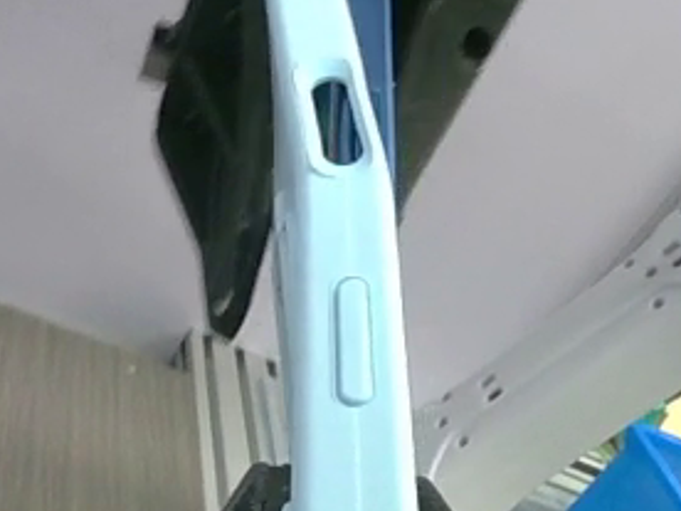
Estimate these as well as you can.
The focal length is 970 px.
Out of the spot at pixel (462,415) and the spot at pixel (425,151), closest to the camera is the spot at pixel (425,151).
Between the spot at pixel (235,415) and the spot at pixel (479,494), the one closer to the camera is the spot at pixel (479,494).
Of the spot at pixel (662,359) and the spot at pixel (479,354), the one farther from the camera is the spot at pixel (479,354).
